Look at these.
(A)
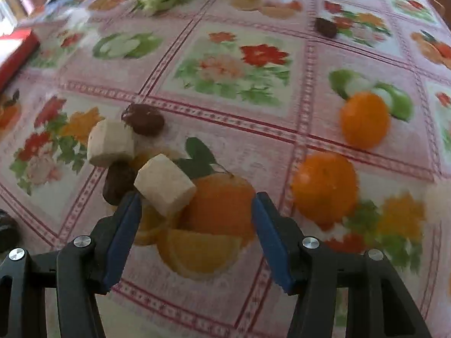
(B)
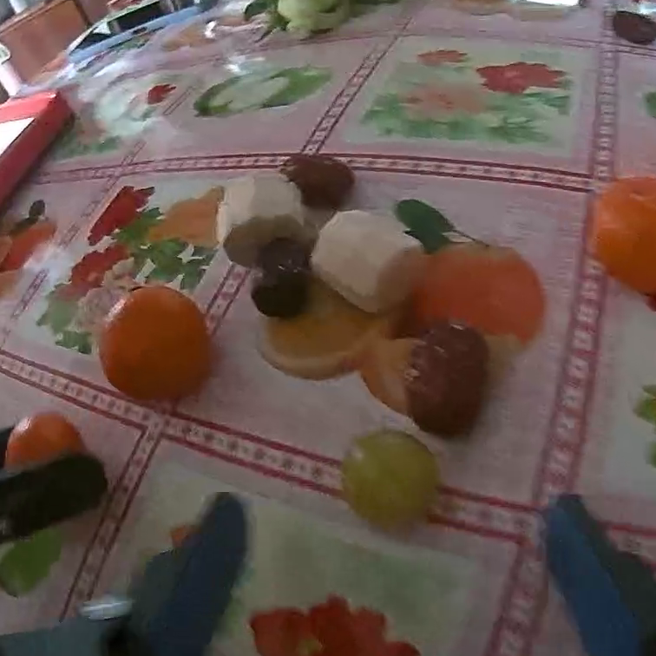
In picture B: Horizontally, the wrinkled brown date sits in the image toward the right.
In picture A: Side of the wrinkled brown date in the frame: left.
